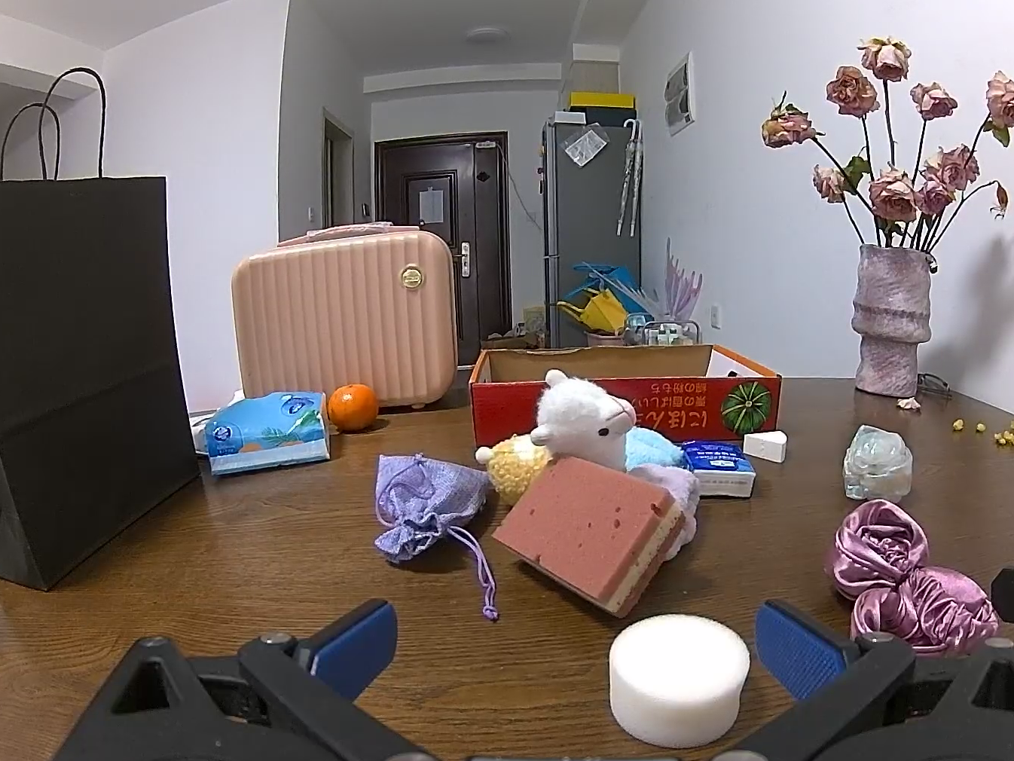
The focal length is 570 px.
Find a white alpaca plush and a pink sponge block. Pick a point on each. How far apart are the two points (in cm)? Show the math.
White alpaca plush: pixel (582, 422), depth ≈ 34.5 cm
Pink sponge block: pixel (595, 527), depth ≈ 30.6 cm
Offset across the image ≈ 6.1 cm
Depth offset = 34.5 - 30.6 = 3.9 cm
Straight-line distance = √(offset across the image² + depth offset²) = √(6.1² + 3.9²) = 7.2 cm
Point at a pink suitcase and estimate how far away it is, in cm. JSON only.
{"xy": [336, 307], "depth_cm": 65.3}
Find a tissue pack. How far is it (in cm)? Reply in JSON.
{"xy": [277, 429], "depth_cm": 51.4}
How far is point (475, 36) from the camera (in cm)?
315.3
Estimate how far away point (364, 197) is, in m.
4.039
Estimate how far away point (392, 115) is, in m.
4.017
